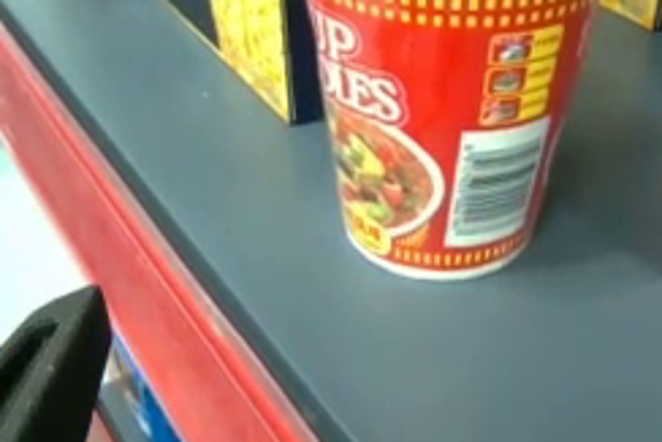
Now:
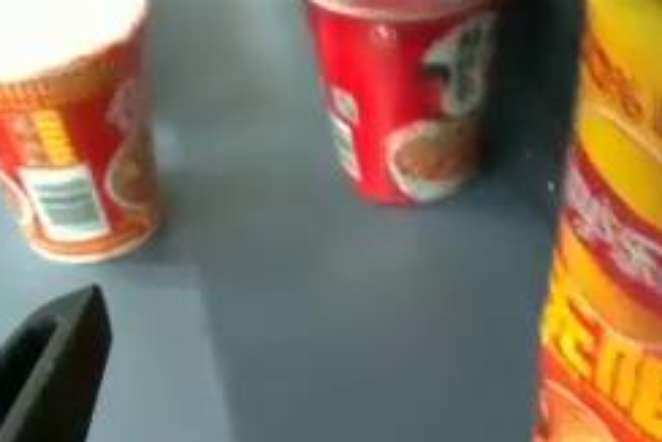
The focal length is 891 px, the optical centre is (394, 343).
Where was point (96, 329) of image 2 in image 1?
on the gripper
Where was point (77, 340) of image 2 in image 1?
on the gripper
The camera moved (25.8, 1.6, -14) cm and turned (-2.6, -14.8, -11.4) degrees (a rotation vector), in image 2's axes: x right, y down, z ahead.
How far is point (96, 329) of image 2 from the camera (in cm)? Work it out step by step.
Same point in image 1: it moves with the camera, so can't triangulate
Depth by eye ≈ 11.7 cm
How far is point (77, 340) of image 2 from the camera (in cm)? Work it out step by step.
Same point in image 1: it moves with the camera, so can't triangulate
Depth by eye ≈ 11.0 cm
